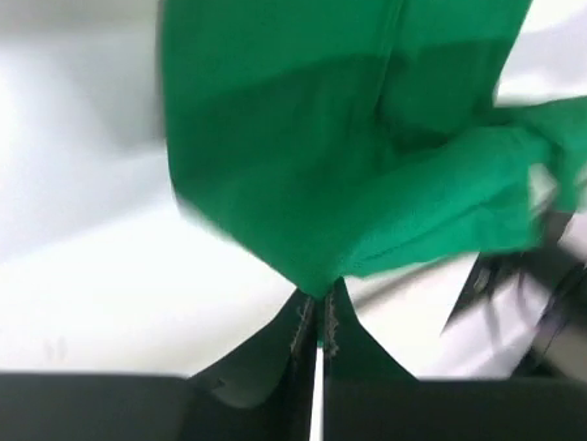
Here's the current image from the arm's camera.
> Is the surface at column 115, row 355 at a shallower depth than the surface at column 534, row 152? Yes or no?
no
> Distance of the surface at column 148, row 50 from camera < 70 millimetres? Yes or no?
no
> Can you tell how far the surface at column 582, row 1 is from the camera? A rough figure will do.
334 millimetres
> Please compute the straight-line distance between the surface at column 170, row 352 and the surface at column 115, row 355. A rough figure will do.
33 millimetres
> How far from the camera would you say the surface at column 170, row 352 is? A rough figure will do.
288 millimetres
